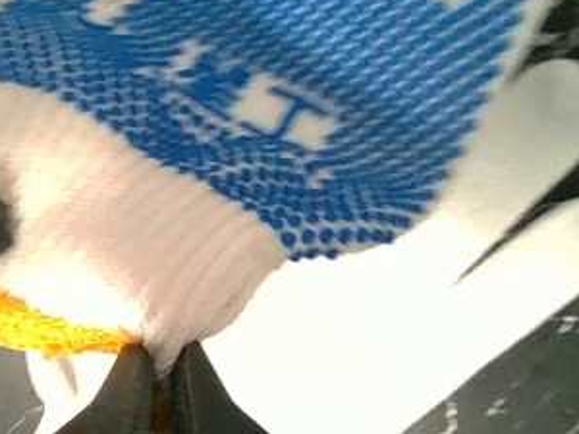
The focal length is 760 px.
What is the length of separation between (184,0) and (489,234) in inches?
4.12

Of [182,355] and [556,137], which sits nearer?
[182,355]

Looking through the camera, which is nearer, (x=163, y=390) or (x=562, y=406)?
(x=163, y=390)

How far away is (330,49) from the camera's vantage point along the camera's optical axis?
0.648 feet

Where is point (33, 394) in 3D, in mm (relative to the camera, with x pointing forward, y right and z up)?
(251, -89, -62)

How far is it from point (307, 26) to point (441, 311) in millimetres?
89

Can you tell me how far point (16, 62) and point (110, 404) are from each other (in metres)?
0.09

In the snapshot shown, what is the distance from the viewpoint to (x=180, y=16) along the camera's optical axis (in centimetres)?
20.1

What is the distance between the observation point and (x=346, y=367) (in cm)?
22.9

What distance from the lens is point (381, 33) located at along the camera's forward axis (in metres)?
0.20

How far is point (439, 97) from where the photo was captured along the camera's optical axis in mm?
193

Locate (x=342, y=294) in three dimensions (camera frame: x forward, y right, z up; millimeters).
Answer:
(226, 15, -23)

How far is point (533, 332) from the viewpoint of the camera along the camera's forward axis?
0.23 m

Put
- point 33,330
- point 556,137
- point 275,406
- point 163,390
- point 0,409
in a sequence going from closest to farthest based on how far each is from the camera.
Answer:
point 163,390
point 33,330
point 556,137
point 275,406
point 0,409

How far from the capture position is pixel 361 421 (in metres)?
0.23

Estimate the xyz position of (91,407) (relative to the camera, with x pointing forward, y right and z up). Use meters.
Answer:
(0.101, -0.027, -0.026)

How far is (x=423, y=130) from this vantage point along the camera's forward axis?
190 mm

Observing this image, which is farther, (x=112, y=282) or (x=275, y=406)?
(x=275, y=406)

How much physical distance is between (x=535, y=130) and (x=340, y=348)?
81 mm

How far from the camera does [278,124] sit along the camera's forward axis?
18.3 centimetres

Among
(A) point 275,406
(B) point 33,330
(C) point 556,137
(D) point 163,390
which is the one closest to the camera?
(D) point 163,390

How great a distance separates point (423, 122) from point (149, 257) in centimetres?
8.4

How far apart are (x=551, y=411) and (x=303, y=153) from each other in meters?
0.12
